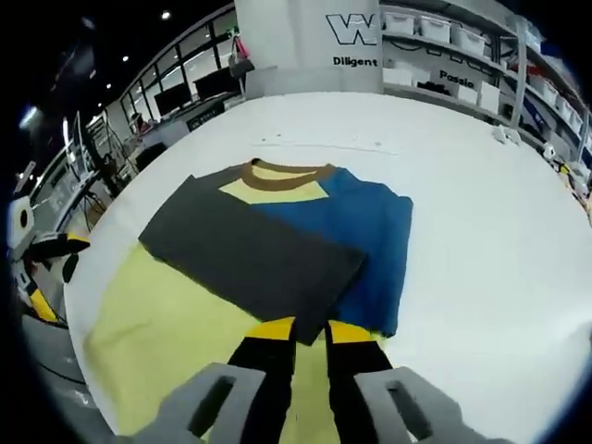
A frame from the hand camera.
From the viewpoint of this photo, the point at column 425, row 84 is 1182mm away.
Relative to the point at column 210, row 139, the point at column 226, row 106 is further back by 1262mm.
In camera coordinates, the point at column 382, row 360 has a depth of 67mm.
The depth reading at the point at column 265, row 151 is 336mm.
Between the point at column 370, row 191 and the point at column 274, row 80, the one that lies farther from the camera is the point at column 274, row 80.
